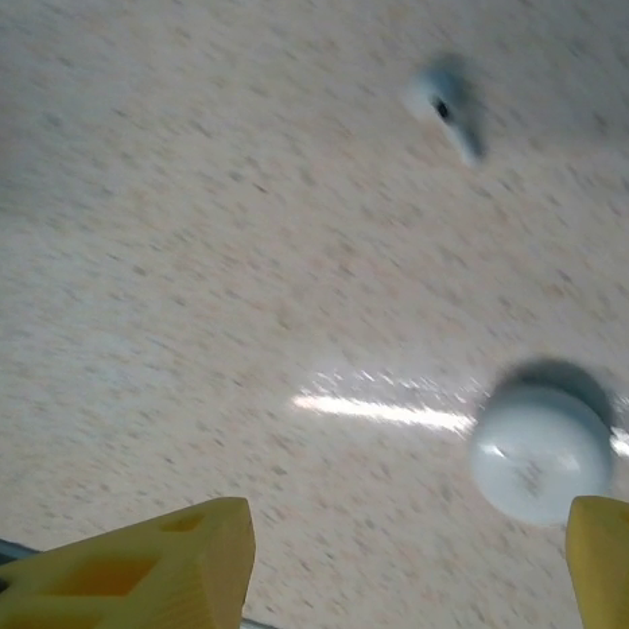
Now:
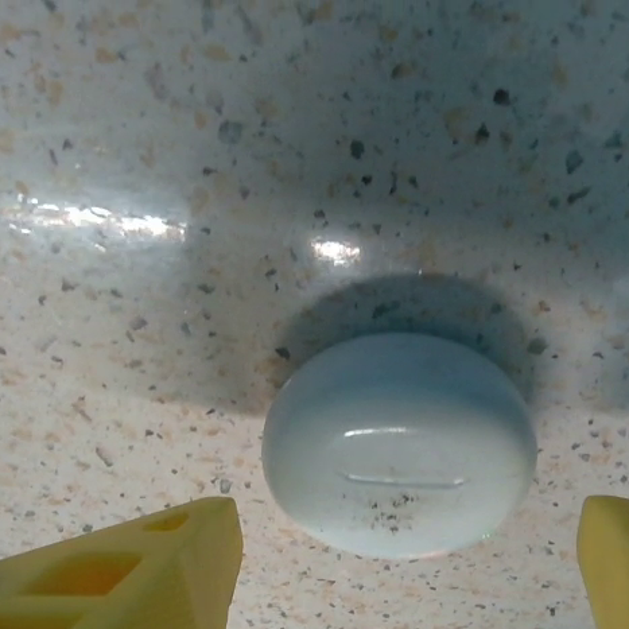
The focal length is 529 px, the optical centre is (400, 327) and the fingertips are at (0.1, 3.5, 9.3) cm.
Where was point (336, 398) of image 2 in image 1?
[493, 420]
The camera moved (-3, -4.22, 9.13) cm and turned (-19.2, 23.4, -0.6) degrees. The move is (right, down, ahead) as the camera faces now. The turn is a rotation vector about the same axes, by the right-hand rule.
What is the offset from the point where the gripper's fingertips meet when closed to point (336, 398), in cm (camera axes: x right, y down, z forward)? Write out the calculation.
In image 1: (493, 420)
Lens distortion: small
Corrected for the turn = (493, 420) rotated by (19.2, -23.4, 0.6) degrees = (272, 238)
Shift in y = 238 - 398 = -160 px
Pixels from centre = 238 - 327 = -89 px
Depth = (focal length * move down - pixels from centre * move ahead) / shift = (529 * (-4.22) - (-89) * 9.13) / (-160) = (-2232.38 - (-812.57)) / (-160) = -1419.81 / (-160) = 8.9 cm
Right of the camera = (x - centre x) * depth / focal length = (336 - 400) * 8.9 / 529 = -1.1 cm
Down from the camera = (y - centre y) * depth / focal length = (398 - 327) * 8.9 / 529 = 1.2 cm
Offset = (right, down, depth) - fingertips = (-1.1, 1.2, 8.9) - (0.1, 3.5, 9.3) = (-1.2, -2.3, -0.4) cm
Between the fingers? no
